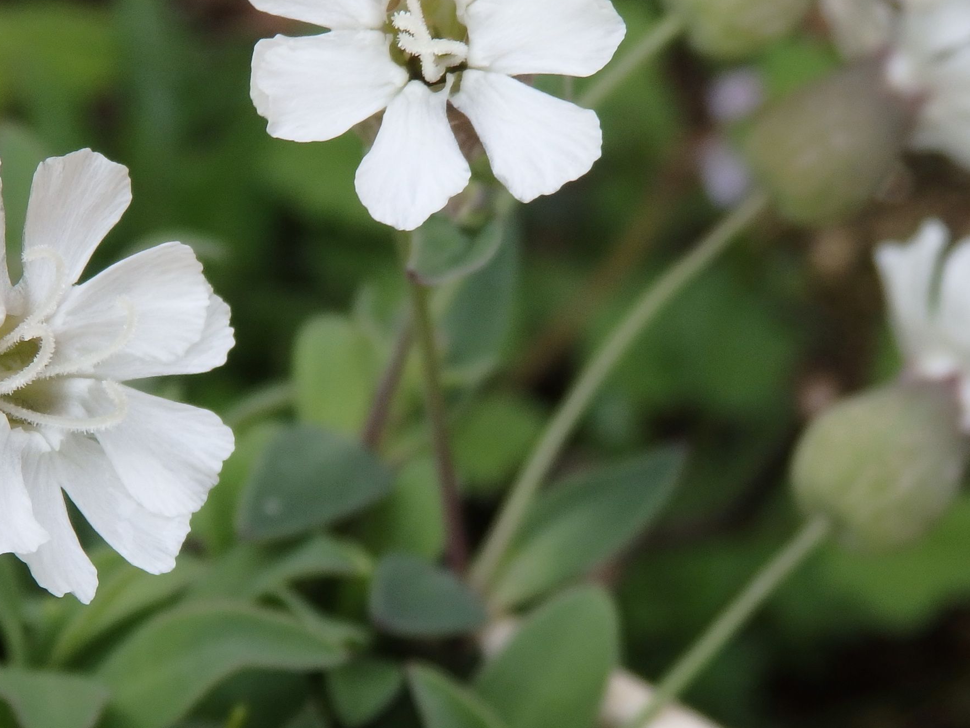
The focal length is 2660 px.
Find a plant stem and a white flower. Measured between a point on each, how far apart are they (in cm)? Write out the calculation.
Plant stem: pixel (599, 376), depth ≈ 19.7 cm
White flower: pixel (62, 372), depth ≈ 15.0 cm
Difference in the image plane ≈ 3.4 cm
Depth difference = 19.7 − 15.0 = 4.7 cm
Distance = √(difference in the image plane² + depth difference²) = √(3.4² + 4.7²) = 5.8 cm
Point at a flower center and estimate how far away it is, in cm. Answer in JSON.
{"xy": [423, 27], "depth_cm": 15.5}
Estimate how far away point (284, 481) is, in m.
0.18
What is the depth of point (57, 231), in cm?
14.9
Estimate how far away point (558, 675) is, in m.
0.19
